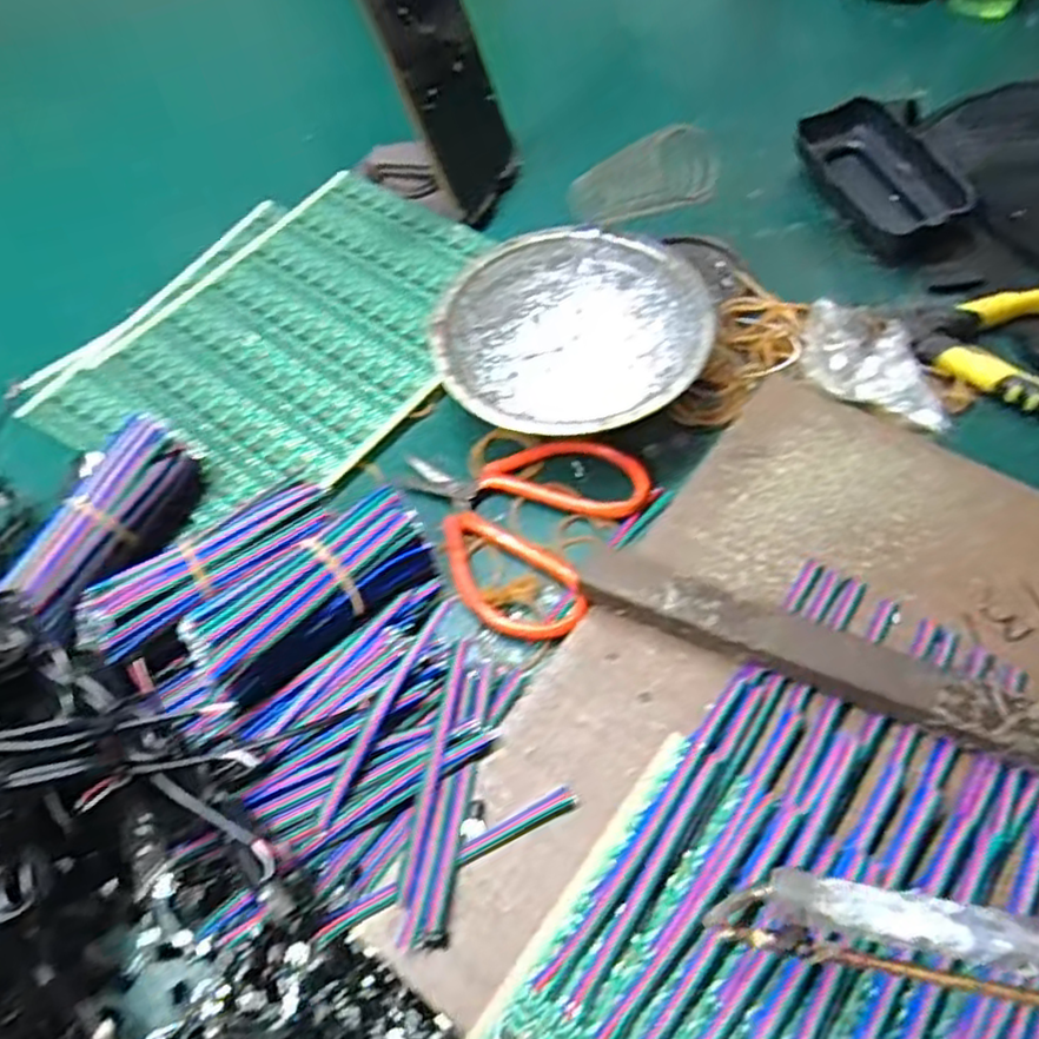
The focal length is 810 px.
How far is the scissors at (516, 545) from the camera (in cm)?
35.5
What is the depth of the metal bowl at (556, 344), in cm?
39.4
